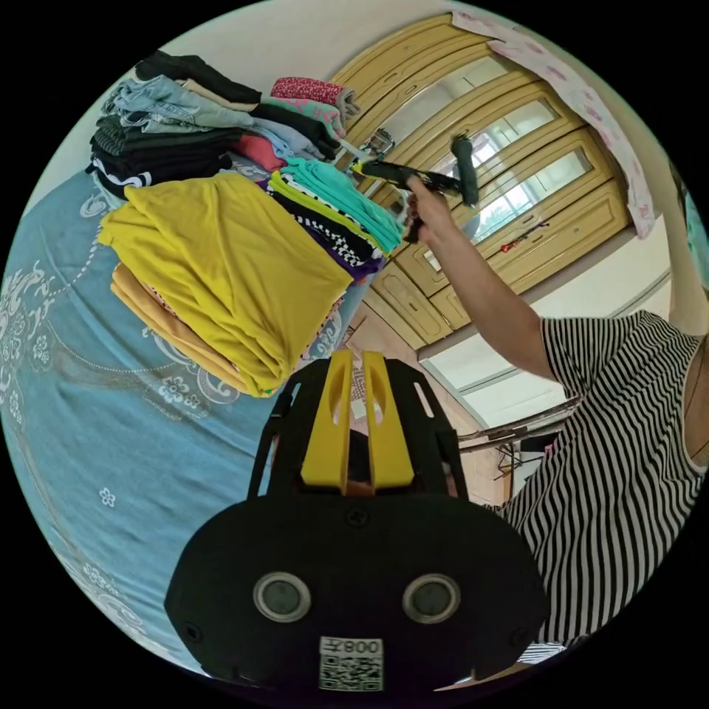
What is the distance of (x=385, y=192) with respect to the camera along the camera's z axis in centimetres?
96.0

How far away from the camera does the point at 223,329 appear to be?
0.698 ft

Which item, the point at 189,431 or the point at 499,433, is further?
the point at 499,433

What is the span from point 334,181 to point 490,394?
7.173 feet

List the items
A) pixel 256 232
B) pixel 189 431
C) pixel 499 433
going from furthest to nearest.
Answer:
pixel 499 433, pixel 256 232, pixel 189 431

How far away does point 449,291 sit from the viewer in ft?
4.36

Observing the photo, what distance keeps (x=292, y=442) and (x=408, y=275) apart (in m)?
1.47

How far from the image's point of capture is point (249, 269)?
0.23 m

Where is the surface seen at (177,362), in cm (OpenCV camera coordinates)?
(-24.5, 0.2, 22.0)

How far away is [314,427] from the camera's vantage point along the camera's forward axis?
0.08 meters

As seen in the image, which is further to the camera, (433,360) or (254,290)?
(433,360)

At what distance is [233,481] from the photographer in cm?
20.8

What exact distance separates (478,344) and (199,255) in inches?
67.98

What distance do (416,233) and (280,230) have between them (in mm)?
246

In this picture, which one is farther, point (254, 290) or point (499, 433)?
point (499, 433)

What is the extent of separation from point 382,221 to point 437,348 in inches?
56.11

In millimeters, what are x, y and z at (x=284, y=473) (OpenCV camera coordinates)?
(-24, 38, 62)

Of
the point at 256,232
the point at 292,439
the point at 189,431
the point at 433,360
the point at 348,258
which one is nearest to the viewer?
the point at 292,439

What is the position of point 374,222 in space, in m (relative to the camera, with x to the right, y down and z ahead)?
(0.040, -0.315, 0.410)

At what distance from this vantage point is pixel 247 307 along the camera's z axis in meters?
0.22

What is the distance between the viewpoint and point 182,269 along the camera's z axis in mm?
178

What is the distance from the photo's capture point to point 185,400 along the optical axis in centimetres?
20.9

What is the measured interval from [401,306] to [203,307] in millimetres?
1492
